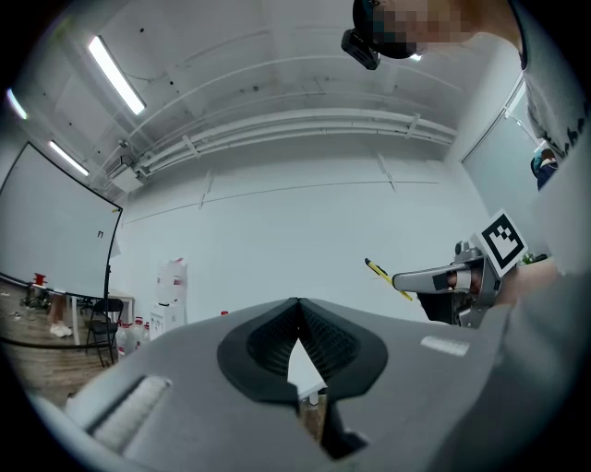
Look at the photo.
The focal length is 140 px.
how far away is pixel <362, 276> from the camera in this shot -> From the lens, pixel <362, 276> is about 115.3cm away.
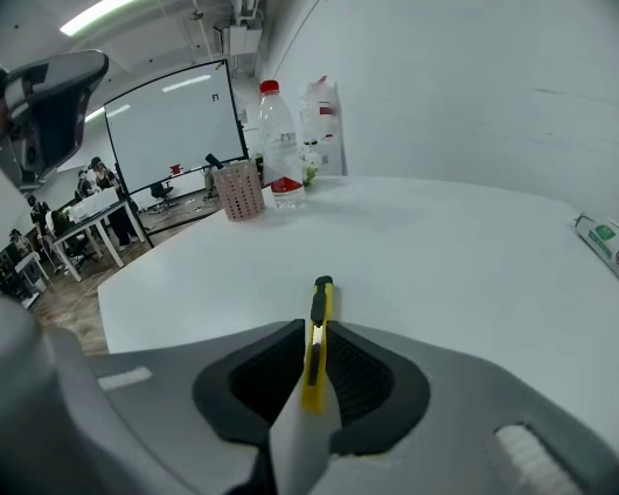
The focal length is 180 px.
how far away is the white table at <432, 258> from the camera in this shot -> From the lens, the white table at <432, 258> is about 16.0cm away.
